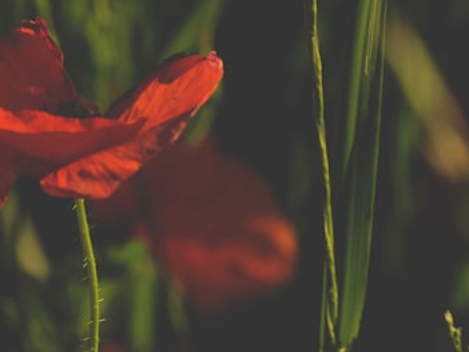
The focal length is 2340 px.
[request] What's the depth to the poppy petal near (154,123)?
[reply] That's 401 mm.
